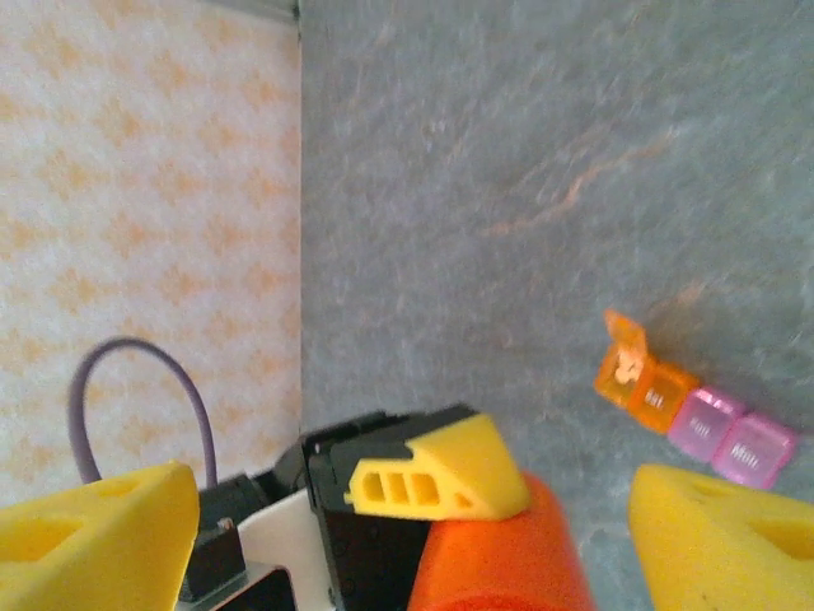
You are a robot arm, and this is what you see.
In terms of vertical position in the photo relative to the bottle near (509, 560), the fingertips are further up.
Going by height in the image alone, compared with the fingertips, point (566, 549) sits lower.
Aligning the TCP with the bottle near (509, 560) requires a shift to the right.
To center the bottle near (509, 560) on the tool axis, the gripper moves 2.4 centimeters to the right and 4.0 centimeters down.
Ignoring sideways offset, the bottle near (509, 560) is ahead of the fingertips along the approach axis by 1.4 centimeters.
